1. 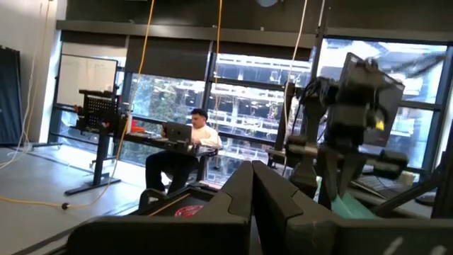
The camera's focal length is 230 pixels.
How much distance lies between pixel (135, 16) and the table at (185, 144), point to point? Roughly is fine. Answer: About 8 ft.
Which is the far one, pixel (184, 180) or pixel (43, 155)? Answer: Pixel (43, 155).
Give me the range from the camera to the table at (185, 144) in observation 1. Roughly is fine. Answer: About 7 ft.
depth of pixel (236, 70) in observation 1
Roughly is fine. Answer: About 10 ft.
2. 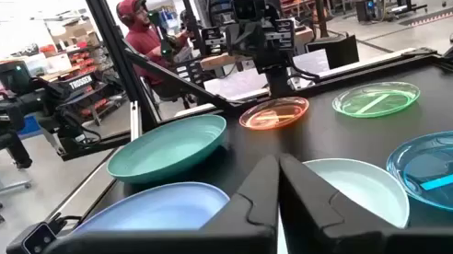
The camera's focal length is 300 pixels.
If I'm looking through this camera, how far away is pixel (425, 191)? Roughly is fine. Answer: About 1 ft.
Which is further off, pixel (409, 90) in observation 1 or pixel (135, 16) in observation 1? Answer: Pixel (135, 16) in observation 1.
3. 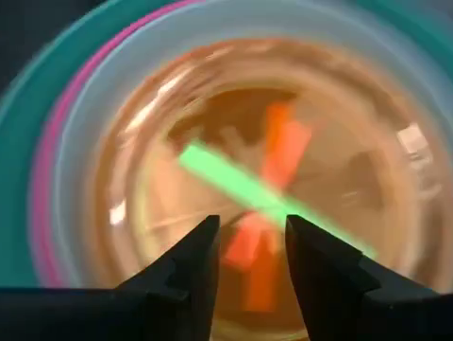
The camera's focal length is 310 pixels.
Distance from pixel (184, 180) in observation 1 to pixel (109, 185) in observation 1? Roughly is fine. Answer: About 4 ft.
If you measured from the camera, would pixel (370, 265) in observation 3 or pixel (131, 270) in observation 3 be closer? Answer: Pixel (370, 265) in observation 3.
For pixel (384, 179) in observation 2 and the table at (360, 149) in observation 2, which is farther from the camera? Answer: The table at (360, 149) in observation 2.
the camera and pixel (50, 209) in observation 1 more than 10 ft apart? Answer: No.
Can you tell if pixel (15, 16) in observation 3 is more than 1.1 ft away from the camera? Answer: No.
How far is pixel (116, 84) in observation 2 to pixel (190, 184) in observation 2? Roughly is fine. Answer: About 2 ft.
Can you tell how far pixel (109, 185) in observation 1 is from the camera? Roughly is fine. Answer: About 9 ft.
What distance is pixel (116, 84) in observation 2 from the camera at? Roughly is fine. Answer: About 3 ft.
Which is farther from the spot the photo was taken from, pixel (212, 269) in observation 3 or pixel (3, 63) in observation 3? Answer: Pixel (3, 63) in observation 3.
